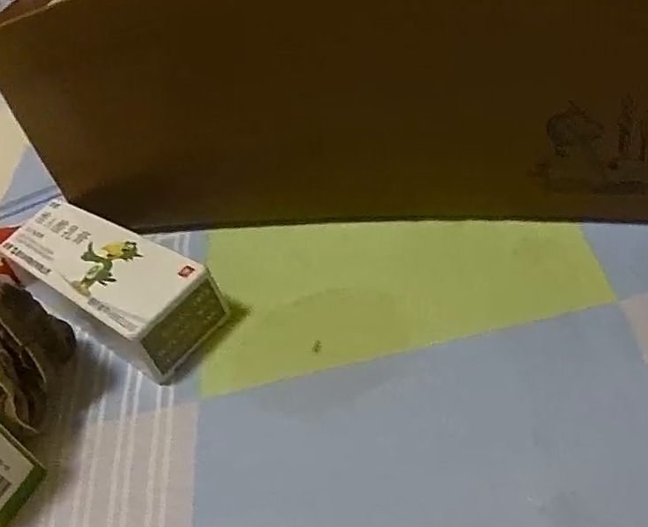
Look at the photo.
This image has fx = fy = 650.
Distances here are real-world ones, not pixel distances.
Q: Next, the distance between point x=120, y=517 and point x=71, y=332.
A: It's about 3.4 inches.
Q: Relative to the camera, is point x=71, y=332 nearer than point x=151, y=2? Reply YES or NO.
A: NO
Q: distance from camera to point x=380, y=416?
A: Somewhere near 7.9 inches.
